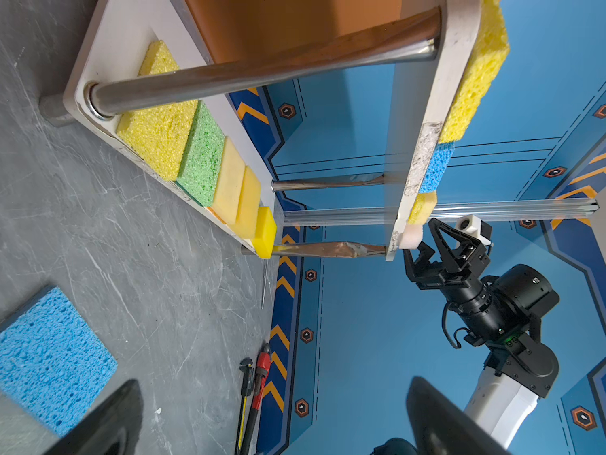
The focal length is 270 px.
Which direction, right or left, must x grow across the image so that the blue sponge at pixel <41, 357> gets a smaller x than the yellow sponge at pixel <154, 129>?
right
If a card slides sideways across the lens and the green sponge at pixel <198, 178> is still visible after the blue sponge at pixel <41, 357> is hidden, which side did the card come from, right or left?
left
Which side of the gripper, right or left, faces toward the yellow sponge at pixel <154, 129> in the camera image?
left
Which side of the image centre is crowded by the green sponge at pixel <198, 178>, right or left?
left
